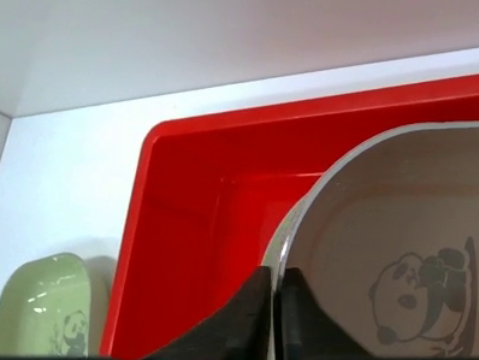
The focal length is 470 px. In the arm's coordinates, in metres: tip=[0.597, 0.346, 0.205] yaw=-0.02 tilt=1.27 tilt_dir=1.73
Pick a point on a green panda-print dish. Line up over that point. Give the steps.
Green panda-print dish: pixel (46, 302)
Going straight down, the gripper lands at: (429, 334)
Gap right in the image ≈ -0.373 m
Gap up in the image ≈ 0.048 m
Image right, in the arm's axes = (cos(yaw), sin(yaw)) = (cos(-0.02), sin(-0.02)) = (1.000, -0.020)
Image up, in the arm's axes = (-sin(yaw), cos(yaw)) = (0.020, 1.000)
Move = gap right · image right + gap up · image up = -0.373 · (1.000, -0.020) + 0.048 · (0.020, 1.000) = (-0.372, 0.055) m
Goal = tip + move = (0.597, 0.346) + (-0.372, 0.055) = (0.225, 0.401) m
Distance to move = √((-0.372)² + 0.055²) = 0.376 m
Lined up before the move (within 0.02 m)? 0.376 ≥ 0.02, so no
